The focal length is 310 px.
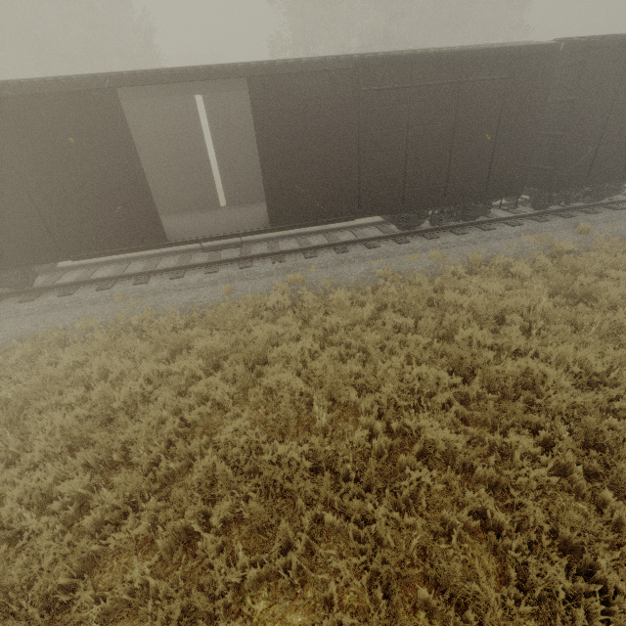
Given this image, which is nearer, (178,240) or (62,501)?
(62,501)

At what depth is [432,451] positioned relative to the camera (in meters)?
4.48

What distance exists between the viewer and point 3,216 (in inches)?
291

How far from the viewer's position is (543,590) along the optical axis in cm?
318

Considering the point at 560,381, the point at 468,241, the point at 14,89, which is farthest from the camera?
the point at 468,241

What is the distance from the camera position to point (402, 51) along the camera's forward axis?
8070mm

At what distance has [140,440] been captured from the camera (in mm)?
4668

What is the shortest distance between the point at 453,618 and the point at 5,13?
3233 centimetres

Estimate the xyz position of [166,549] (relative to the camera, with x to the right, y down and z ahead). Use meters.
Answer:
(-1.78, 2.87, 3.80)

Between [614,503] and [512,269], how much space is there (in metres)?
6.24

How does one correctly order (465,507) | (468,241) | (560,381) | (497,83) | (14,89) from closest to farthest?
(465,507), (560,381), (14,89), (497,83), (468,241)

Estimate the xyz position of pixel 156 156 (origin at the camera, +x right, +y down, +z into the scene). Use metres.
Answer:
(-5.10, -5.10, 10.23)

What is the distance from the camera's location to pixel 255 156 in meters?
10.8

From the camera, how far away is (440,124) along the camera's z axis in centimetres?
828

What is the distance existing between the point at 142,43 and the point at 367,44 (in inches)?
615

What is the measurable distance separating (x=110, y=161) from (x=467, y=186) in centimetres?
950

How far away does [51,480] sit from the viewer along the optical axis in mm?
4473

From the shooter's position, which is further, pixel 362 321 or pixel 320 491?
pixel 362 321

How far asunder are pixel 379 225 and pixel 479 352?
7087mm

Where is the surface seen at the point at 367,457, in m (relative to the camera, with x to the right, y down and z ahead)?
(0.83, 2.21, 4.79)

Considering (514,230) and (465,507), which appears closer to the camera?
(465,507)

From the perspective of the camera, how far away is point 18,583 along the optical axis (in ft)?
11.0

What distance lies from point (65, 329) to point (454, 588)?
30.8 ft
